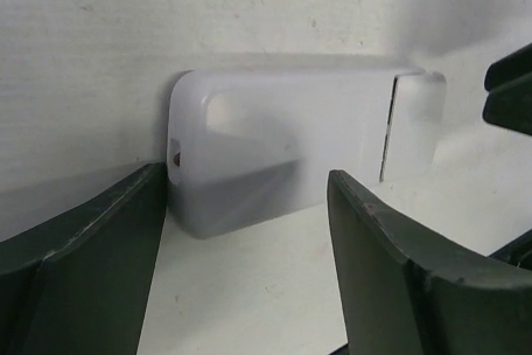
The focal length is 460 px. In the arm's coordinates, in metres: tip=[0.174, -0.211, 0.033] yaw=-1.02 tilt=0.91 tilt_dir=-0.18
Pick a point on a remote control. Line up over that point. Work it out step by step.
Remote control: at (296, 130)
Spot straight below the gripper: (243, 176)
Gap right in the image ≈ 0.023 m
Gap up in the image ≈ 0.011 m
Image right, in the arm's axes = (cos(yaw), sin(yaw)) = (cos(-1.02), sin(-1.02)) = (0.523, -0.852)
Image up, in the arm's axes = (-sin(yaw), cos(yaw)) = (0.852, 0.523)
Move = gap right * image right + gap up * image up = 0.023 * (0.523, -0.852) + 0.011 * (0.852, 0.523) = (0.021, -0.014) m
Target = tip + move = (0.174, -0.211) + (0.021, -0.014) = (0.195, -0.225) m
Length of the move = sqrt(0.021^2 + (-0.014)^2) = 0.025 m
Already lined up (within 0.02 m)? 0.025 >= 0.02, so no
